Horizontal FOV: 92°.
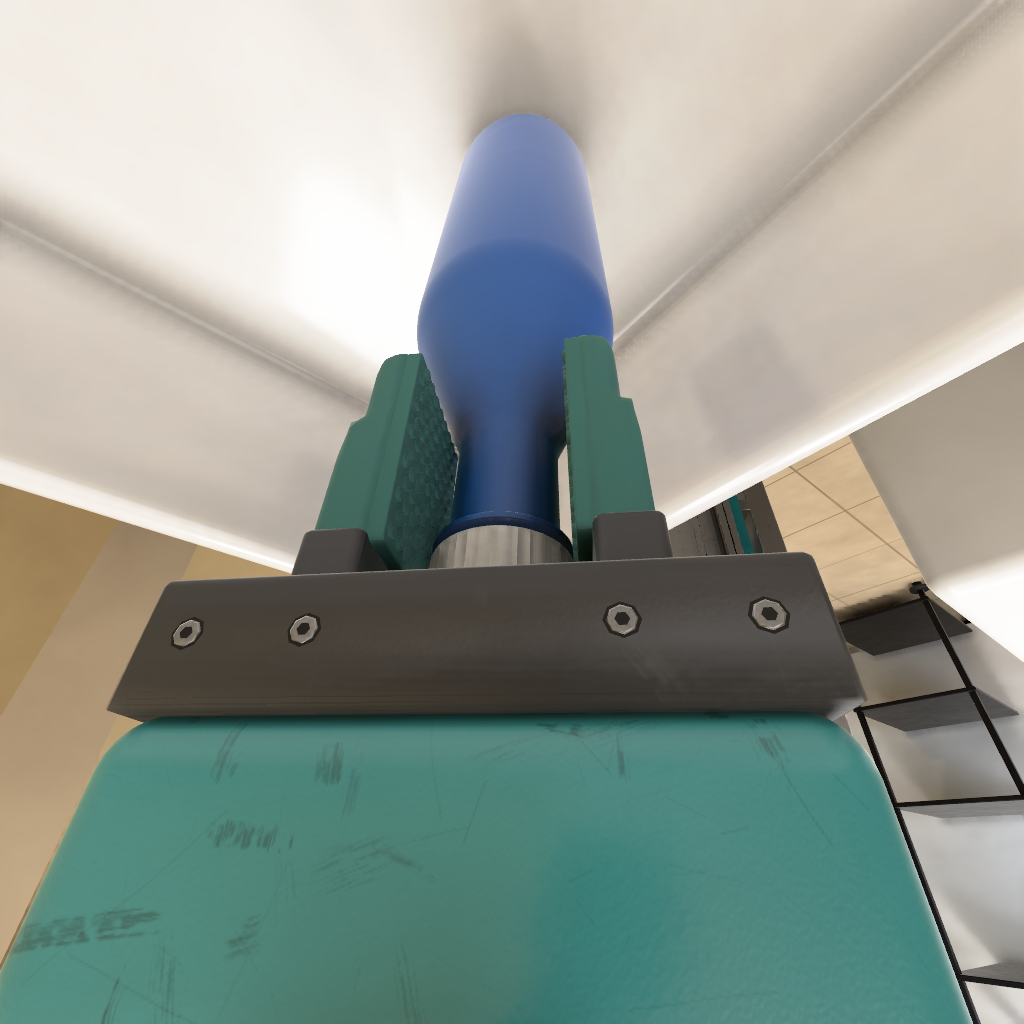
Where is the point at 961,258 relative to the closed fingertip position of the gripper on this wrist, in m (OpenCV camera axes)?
(0.177, -0.071, 0.064)

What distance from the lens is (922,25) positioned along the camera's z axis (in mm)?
228

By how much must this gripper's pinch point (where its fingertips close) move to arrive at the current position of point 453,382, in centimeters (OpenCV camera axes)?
(-1.4, -0.8, 0.5)

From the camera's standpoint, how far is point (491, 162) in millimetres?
191

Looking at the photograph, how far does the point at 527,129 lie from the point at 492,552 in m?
0.210

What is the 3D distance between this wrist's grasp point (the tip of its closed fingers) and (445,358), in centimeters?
2.5

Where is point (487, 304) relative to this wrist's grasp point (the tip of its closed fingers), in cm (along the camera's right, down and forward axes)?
(-0.5, -2.9, 0.5)

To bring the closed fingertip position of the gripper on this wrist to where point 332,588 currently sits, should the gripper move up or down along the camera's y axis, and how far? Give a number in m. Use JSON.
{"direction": "down", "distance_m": 0.039}

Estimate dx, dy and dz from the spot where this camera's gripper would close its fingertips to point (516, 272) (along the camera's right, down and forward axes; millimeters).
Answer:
(3, -38, 7)

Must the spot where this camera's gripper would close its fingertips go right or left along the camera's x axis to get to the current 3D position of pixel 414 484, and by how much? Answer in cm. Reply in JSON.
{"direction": "left", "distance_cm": 1.8}

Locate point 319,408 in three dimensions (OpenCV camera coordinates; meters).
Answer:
(-0.154, -0.083, 0.394)

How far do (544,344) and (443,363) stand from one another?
0.029 meters

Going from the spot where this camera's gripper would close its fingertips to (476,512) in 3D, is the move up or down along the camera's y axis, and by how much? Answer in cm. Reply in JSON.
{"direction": "down", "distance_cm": 2.8}

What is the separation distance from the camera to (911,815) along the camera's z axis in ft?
8.305

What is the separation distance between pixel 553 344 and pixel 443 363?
0.031 m

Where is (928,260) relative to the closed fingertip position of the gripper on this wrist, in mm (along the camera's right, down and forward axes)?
(173, -76, 74)

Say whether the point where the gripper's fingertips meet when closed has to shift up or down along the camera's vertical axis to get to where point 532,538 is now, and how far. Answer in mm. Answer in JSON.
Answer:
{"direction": "down", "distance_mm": 33}

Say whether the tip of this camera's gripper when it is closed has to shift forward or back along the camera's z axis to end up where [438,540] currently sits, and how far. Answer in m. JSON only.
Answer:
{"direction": "back", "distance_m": 0.023}

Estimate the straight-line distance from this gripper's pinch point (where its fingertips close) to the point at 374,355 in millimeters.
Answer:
291

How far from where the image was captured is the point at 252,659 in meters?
0.067
